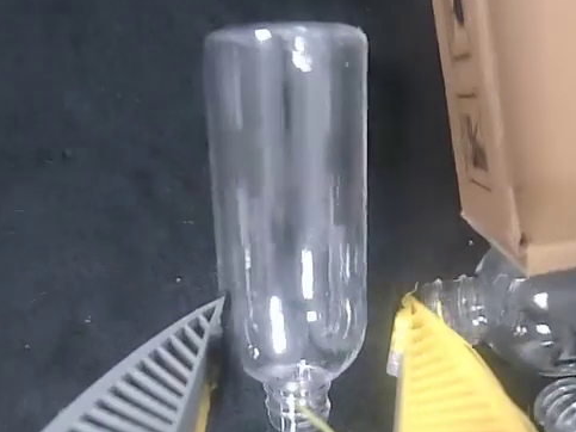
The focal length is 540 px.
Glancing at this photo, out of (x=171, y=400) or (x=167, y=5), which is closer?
(x=171, y=400)

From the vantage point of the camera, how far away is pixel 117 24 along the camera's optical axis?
0.551 ft

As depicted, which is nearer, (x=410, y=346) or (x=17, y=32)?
(x=410, y=346)

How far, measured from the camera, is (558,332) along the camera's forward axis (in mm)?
144

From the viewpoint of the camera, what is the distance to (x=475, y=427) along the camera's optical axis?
3.52 inches

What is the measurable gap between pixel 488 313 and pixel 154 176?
0.357ft

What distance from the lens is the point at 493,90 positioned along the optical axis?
4.64 inches

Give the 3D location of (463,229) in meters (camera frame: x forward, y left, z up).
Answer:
(0.171, -0.055, -0.004)

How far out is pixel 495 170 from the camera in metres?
0.125

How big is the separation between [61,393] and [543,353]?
0.158 meters

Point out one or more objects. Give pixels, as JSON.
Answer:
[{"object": "cardboard box", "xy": [563, 100]}, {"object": "uncapped bottle", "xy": [290, 196]}]

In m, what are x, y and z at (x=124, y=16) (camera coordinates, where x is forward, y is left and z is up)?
(0.167, 0.049, 0.060)

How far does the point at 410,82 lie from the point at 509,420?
0.105 metres

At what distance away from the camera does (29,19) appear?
0.557ft

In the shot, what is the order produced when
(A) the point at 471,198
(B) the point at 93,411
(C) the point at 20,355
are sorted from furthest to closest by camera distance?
1. (C) the point at 20,355
2. (A) the point at 471,198
3. (B) the point at 93,411

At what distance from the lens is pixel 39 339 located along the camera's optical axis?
0.615 feet

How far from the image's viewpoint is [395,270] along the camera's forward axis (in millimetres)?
173

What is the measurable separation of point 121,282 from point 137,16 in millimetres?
84
